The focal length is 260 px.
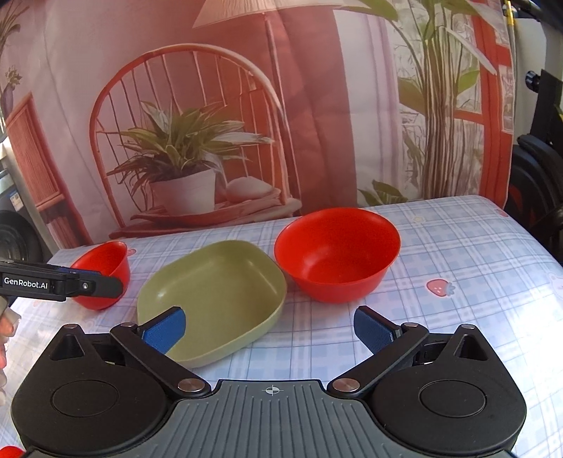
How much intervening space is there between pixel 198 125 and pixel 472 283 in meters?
0.47

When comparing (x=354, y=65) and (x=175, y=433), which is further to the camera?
(x=354, y=65)

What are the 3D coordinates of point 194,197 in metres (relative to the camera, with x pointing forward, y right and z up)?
(0.503, -0.150, 0.096)

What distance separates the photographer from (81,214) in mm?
545

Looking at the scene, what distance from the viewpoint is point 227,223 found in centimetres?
53.4

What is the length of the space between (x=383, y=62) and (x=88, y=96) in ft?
1.83

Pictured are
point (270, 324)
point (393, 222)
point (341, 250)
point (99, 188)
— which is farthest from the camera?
point (99, 188)

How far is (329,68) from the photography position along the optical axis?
0.35 meters

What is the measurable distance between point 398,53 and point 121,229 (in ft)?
2.29

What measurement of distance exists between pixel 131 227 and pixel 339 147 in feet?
1.62

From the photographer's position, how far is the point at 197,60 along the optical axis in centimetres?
34.7

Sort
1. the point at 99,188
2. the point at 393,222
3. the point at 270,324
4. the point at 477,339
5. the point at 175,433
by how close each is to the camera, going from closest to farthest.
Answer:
1. the point at 175,433
2. the point at 477,339
3. the point at 270,324
4. the point at 393,222
5. the point at 99,188

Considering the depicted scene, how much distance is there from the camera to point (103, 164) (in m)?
0.47

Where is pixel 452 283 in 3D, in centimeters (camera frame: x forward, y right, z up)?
(21.9, 18.5, -3.9)

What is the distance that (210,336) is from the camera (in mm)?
236

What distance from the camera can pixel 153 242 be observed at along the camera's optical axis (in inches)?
16.73

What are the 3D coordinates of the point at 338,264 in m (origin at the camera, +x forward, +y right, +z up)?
(0.280, 0.074, -0.021)

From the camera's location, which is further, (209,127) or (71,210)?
(71,210)

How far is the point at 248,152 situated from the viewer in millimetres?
455

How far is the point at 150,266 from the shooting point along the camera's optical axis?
1.194ft

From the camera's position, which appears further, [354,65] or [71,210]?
[71,210]

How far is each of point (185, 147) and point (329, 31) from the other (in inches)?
12.85

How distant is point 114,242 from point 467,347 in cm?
40.3
